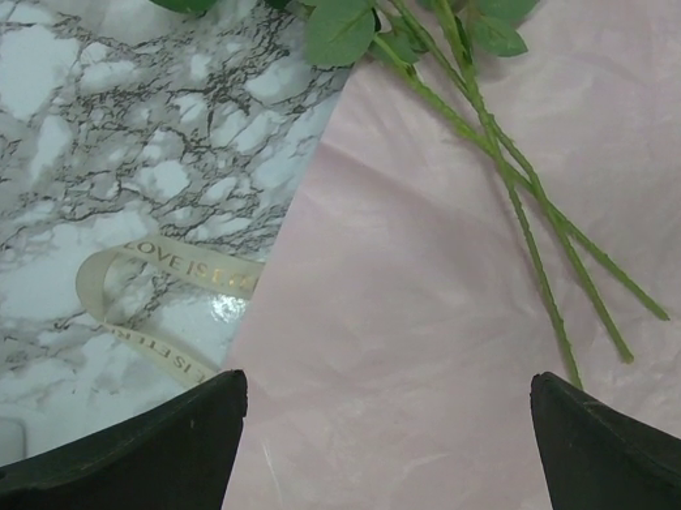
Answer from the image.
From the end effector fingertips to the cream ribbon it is 21.3 centimeters.
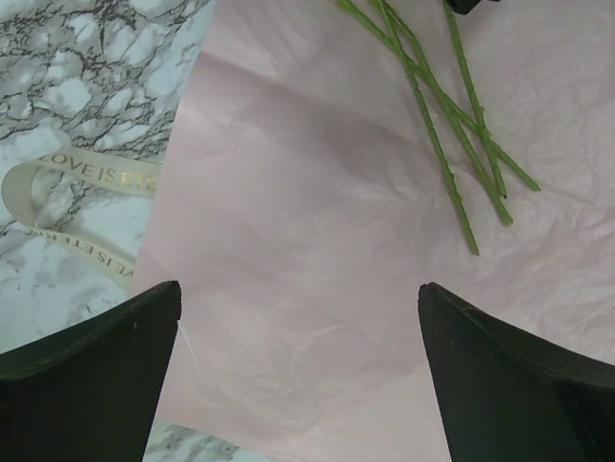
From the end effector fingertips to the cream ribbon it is 21.2 centimeters.
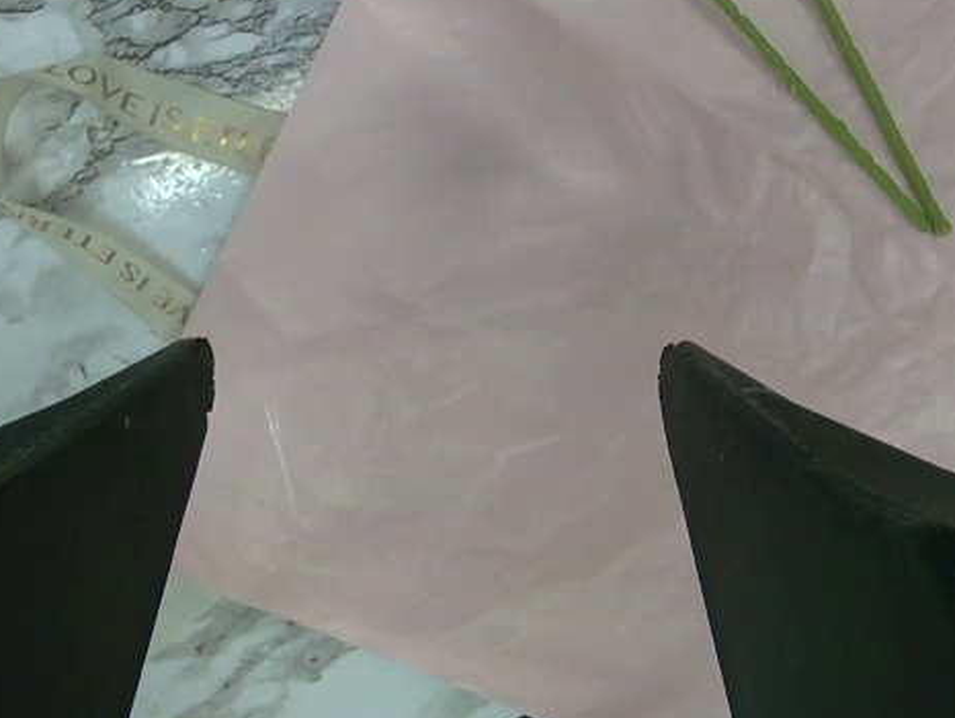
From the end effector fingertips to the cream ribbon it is 18.5 centimeters.
